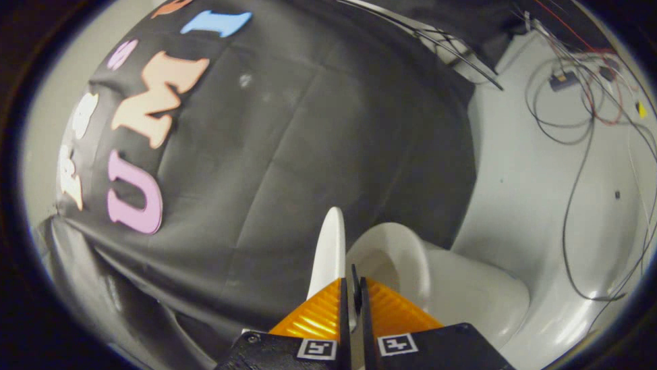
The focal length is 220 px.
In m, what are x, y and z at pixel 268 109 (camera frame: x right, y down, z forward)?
(-0.168, -0.236, 0.548)

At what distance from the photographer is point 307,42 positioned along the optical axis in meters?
0.513

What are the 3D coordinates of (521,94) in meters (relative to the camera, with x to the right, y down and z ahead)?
(0.559, -0.313, 0.386)

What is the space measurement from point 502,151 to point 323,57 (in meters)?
0.595

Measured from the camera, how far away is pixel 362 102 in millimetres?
551

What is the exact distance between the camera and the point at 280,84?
1.762 feet

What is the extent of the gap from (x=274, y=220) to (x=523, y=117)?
0.777 metres

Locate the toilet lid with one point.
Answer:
(330,248)

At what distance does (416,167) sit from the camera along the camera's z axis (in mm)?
579

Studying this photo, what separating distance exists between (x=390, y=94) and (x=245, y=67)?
0.444 metres

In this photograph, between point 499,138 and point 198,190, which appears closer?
point 499,138

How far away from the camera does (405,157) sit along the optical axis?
57.7 centimetres

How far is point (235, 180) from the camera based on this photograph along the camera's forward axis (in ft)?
1.888

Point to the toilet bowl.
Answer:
(455, 285)

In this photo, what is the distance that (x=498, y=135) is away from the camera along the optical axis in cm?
47.9

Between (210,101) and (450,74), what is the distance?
0.824 metres

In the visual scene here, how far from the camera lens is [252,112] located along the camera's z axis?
0.548 metres
